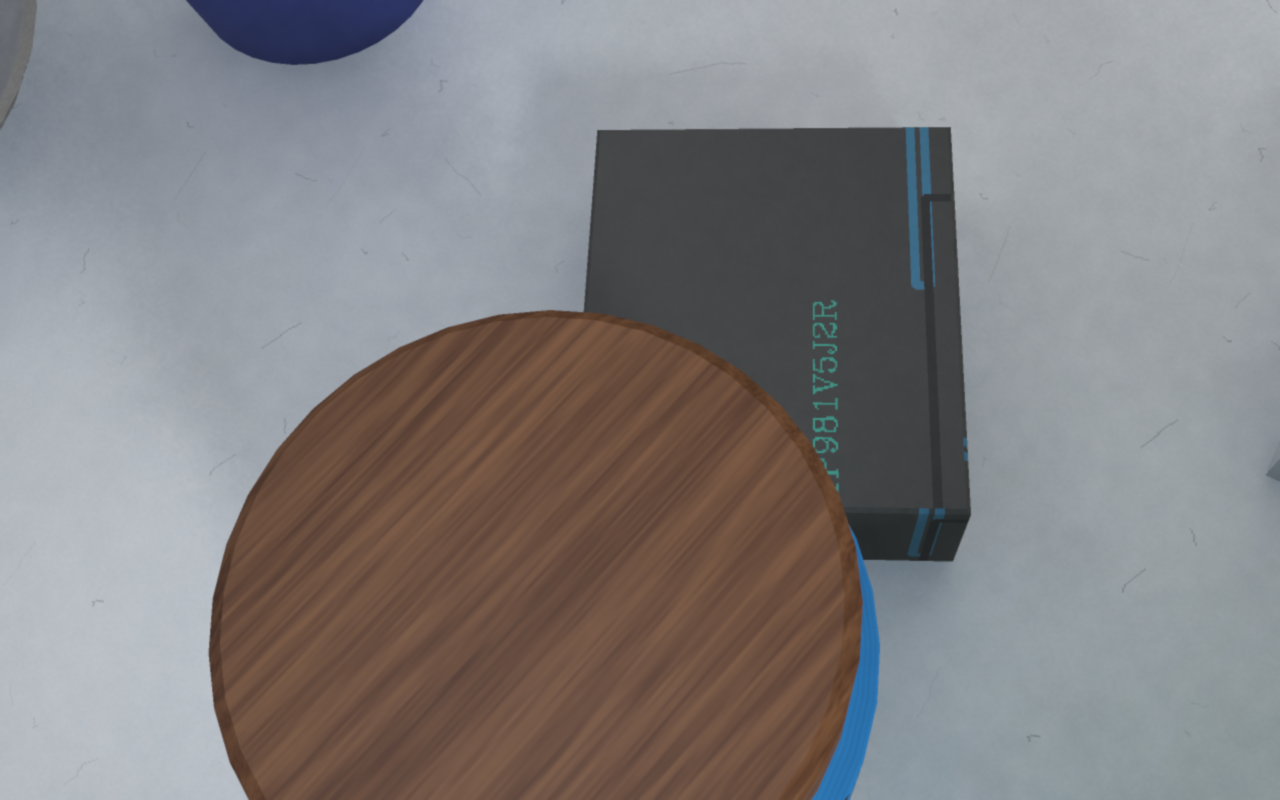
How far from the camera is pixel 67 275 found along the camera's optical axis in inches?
12.46

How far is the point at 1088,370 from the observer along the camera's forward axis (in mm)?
285

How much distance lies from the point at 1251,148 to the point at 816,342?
0.118 metres

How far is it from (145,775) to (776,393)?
0.465ft

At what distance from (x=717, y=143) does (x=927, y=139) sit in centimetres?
4.2

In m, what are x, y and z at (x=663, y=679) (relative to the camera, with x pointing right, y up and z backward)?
(0.002, -0.029, -0.143)

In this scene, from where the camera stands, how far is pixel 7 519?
0.958ft

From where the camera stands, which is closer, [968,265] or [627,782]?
[627,782]

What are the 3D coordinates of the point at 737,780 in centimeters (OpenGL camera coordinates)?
(1.0, -3.8, -13.8)

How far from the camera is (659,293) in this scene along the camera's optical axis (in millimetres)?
269

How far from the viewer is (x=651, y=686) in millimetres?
143

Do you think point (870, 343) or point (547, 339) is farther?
point (870, 343)

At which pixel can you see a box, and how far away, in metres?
(809, 297), 0.266 metres

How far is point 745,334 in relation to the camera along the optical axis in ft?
0.865

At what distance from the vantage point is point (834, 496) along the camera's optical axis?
0.497 feet

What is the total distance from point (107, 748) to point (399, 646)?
151mm

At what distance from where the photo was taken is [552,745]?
14.1cm

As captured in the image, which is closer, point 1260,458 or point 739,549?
point 739,549
